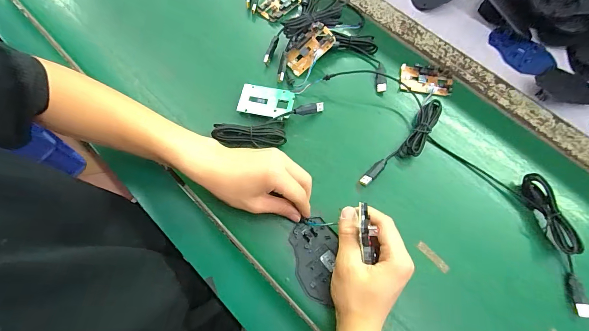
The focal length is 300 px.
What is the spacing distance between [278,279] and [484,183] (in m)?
0.302

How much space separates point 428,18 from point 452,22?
0.042 m

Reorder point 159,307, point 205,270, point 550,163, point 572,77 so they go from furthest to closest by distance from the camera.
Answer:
point 572,77, point 550,163, point 205,270, point 159,307

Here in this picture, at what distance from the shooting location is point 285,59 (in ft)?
1.488

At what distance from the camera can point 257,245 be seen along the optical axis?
1.221ft

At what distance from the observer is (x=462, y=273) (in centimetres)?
37.9

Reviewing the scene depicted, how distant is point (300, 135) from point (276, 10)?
24.0 centimetres

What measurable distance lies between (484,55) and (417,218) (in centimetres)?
30.9

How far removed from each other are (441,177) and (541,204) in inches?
4.87

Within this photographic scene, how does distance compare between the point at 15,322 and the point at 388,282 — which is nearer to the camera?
the point at 15,322

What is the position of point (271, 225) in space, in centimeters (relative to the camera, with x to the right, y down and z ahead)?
(-2.9, 7.6, 37.9)

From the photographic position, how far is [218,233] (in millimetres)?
377

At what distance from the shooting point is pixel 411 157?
1.371ft

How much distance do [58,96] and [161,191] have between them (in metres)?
0.151

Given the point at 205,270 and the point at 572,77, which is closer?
the point at 205,270

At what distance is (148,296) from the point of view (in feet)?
1.002

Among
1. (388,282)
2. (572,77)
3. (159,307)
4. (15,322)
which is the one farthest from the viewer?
(572,77)

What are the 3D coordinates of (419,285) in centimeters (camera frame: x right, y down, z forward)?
(15.4, 14.9, 36.8)

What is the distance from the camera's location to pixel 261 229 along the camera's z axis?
379mm

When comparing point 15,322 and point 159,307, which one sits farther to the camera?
point 159,307

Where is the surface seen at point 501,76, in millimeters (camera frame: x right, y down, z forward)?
(330, -143, 476)

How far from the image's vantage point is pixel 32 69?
0.995ft

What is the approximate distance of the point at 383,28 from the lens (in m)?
0.508
